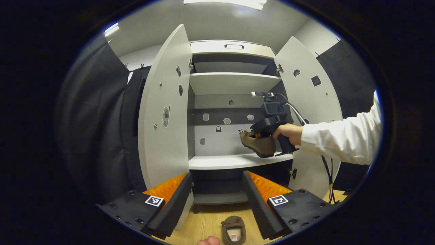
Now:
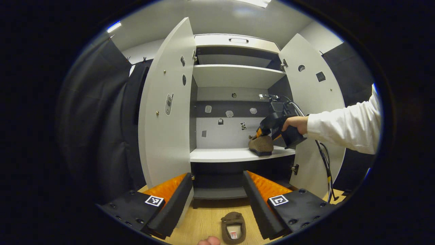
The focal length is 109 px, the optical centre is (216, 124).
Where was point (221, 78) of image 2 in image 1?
[217, 85]
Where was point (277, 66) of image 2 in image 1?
[273, 71]
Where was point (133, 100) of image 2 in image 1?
[132, 107]
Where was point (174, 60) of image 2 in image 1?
[170, 71]
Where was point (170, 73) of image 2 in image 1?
[166, 84]
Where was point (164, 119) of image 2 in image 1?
[162, 131]
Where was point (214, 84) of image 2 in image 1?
[211, 91]
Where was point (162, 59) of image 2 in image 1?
[159, 70]
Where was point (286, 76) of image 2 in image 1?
[282, 81]
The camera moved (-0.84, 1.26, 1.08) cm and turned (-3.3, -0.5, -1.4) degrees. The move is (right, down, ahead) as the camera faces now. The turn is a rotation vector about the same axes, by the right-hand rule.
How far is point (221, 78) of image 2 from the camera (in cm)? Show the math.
Match in image 1: (217, 85)
Lens distortion: too large to triangulate
Estimated depth ≈ 57.5 cm
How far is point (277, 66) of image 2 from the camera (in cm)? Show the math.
Match in image 1: (273, 71)
Lens distortion: too large to triangulate
Estimated depth ≈ 51.5 cm
